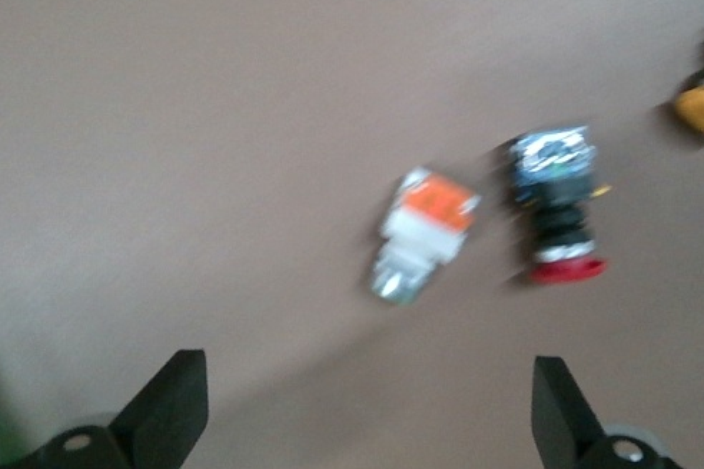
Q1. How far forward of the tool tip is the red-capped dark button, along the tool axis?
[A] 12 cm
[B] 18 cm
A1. A

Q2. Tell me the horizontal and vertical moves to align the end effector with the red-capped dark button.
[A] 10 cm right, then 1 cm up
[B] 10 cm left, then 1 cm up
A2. A

